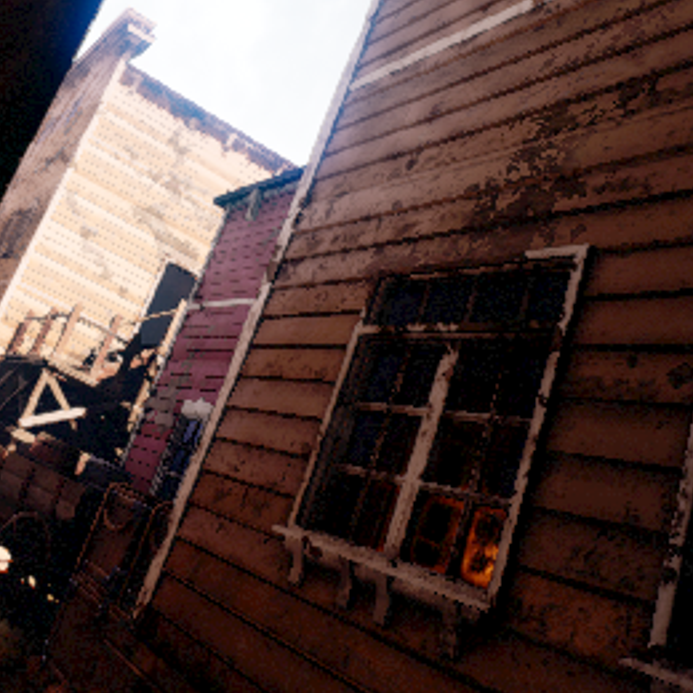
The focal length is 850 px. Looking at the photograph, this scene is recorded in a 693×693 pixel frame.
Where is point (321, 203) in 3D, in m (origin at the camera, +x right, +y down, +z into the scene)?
(-0.18, -0.98, 5.89)

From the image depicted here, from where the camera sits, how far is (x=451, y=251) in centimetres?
457

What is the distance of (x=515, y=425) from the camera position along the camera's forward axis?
3.86 metres

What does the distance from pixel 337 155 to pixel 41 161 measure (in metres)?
19.7

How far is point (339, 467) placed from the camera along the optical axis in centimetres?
464

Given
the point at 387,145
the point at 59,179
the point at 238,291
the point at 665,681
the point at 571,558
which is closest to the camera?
the point at 665,681

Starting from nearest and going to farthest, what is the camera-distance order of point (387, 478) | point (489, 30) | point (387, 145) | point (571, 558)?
point (571, 558) → point (387, 478) → point (489, 30) → point (387, 145)

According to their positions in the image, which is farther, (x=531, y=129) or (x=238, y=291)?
(x=238, y=291)

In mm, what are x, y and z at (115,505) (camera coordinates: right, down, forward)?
(-2286, 1545, 8527)

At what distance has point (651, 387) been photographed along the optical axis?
3.37m

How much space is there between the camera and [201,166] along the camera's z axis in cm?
2132

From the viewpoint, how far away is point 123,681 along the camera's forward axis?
22.9 feet

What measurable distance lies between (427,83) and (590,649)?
3.46 m

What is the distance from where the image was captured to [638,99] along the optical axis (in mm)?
4001

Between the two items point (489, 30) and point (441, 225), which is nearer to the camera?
point (441, 225)

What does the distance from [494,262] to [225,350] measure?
9.18m

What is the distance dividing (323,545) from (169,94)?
60.9 feet

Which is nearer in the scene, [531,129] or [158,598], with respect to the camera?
[531,129]

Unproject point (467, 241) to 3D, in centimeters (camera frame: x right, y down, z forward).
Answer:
(58, -55, 451)

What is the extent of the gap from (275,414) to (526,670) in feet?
7.39

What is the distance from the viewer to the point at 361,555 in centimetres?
411

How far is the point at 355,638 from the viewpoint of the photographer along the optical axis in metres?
4.01

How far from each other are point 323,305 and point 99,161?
633 inches
